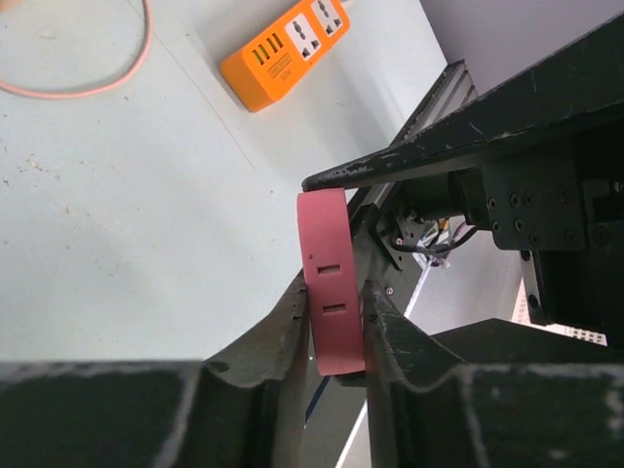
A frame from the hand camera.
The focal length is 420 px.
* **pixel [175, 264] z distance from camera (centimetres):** 31
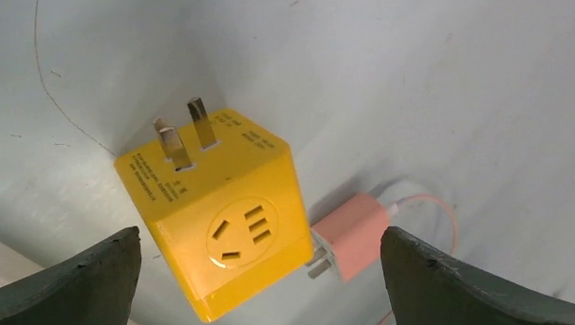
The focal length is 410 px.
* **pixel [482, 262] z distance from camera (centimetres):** 41
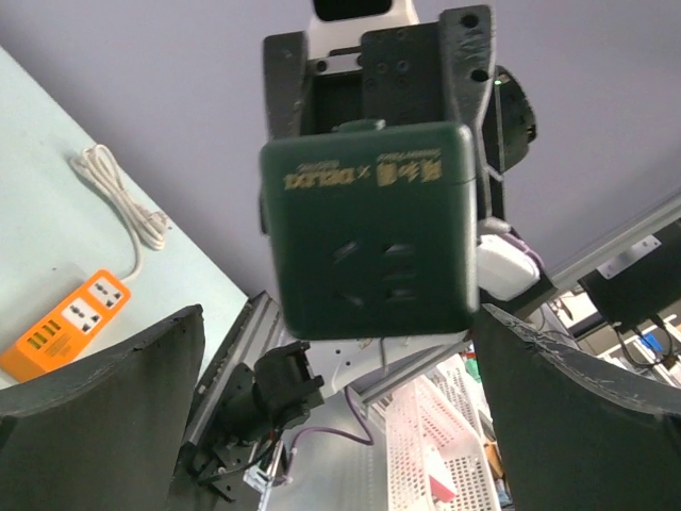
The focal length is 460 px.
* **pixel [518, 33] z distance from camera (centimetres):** 67
